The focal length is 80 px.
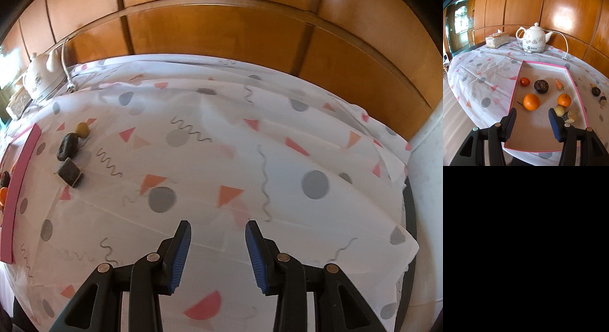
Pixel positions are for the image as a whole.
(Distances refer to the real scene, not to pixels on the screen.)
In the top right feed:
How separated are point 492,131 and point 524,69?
27.2 cm

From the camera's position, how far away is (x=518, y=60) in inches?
14.35

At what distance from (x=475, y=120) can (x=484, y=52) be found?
1.425 feet

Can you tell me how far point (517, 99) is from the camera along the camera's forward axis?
20.8 centimetres

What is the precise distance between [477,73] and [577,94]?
38.6cm

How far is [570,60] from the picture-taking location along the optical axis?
44.9cm

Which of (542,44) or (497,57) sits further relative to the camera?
(542,44)

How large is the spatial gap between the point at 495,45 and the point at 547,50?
37.3 cm

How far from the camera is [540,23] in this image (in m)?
0.46

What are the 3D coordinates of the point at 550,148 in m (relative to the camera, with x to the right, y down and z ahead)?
(0.051, 0.139, 0.118)

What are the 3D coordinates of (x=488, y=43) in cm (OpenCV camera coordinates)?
(-29.0, -30.4, 49.3)

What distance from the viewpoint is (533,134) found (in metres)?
0.14

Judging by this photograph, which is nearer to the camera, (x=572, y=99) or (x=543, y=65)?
(x=572, y=99)

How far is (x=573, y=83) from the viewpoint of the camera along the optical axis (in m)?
0.23

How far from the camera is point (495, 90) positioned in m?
0.23

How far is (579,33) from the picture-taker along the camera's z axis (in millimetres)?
350

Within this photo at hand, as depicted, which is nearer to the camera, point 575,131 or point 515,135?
point 575,131
